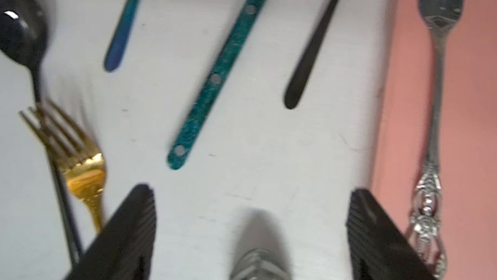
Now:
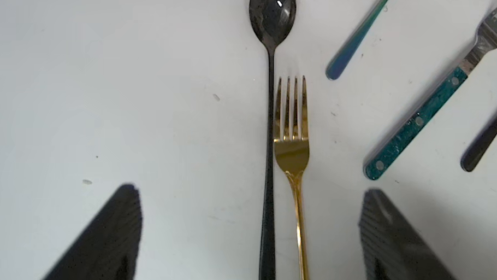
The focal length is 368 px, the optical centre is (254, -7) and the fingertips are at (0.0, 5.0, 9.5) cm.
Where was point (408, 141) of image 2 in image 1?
[208, 109]
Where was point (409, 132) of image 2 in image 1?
[207, 97]
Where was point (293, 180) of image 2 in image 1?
[91, 205]
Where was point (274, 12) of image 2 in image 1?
[14, 28]
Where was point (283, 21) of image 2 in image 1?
[26, 35]
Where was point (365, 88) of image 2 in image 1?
[154, 63]
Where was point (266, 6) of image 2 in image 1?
[3, 25]
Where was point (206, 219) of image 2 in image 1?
out of view
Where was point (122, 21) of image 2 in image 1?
out of view
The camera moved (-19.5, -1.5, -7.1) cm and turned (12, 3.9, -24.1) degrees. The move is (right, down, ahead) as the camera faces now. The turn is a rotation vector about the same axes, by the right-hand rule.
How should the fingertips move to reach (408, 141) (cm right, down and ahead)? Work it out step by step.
In image 1: (208, 109)
Lens distortion: small
Without the rotation = (208, 109) rotated by (-12, -3.9, 24.1) degrees = (113, 163)
Disparity in x = 113 - 408 = -295 px
Pixels from centre = 113 - 254 = -141 px
Depth = (focal length * move right - pixels from centre * move ahead) / disparity = (368 * (-19.5) - (-141) * (-7.1)) / (-295) = (-7176 - 1001.1) / (-295) = -8177.1 / (-295) = 27.7 cm
Right of the camera ≈ 11.6 cm
Down from the camera ≈ 10.4 cm
From the fingertips = (right, down, depth) - fingertips = (11.6, 10.4, 27.7) - (0.0, 5.0, 9.5) = (11.6, 5.4, 18.2) cm
Would closing now pinch that exact spot? no
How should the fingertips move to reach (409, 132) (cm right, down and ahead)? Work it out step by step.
In image 1: (207, 97)
Lens distortion: small
Without the rotation = (207, 97) rotated by (-12, -3.9, 24.1) degrees = (118, 149)
Disparity in x = 118 - 409 = -291 px
Pixels from centre = 118 - 254 = -136 px
Depth = (focal length * move right - pixels from centre * move ahead) / disparity = (368 * (-19.5) - (-136) * (-7.1)) / (-291) = (-7176 - 965.6) / (-291) = -8141.6 / (-291) = 28.0 cm
Right of the camera ≈ 11.8 cm
Down from the camera ≈ 9.8 cm
From the fingertips = (right, down, depth) - fingertips = (11.8, 9.8, 28.0) - (0.0, 5.0, 9.5) = (11.8, 4.8, 18.5) cm
Would closing now pinch that exact spot? no
